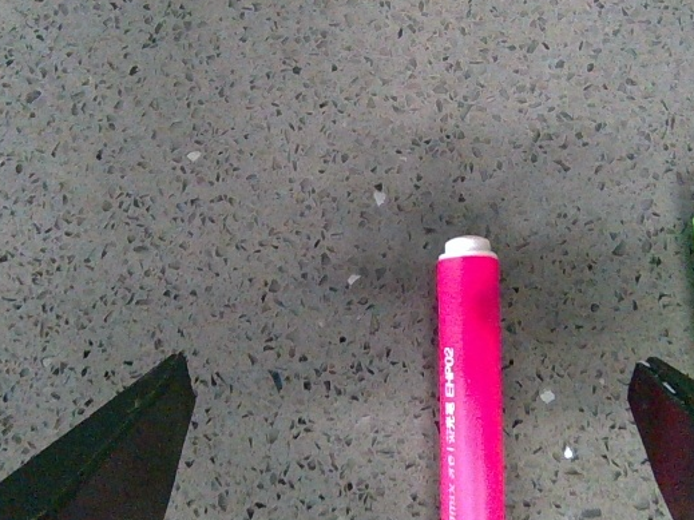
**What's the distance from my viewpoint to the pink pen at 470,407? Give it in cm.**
12.3 centimeters

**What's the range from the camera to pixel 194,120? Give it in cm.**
14.9 centimeters

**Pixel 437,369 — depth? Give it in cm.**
13.5 centimeters

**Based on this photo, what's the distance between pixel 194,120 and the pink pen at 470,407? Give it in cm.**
10.5 centimeters

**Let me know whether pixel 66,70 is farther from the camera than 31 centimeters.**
No

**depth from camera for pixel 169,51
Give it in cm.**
15.3 centimeters

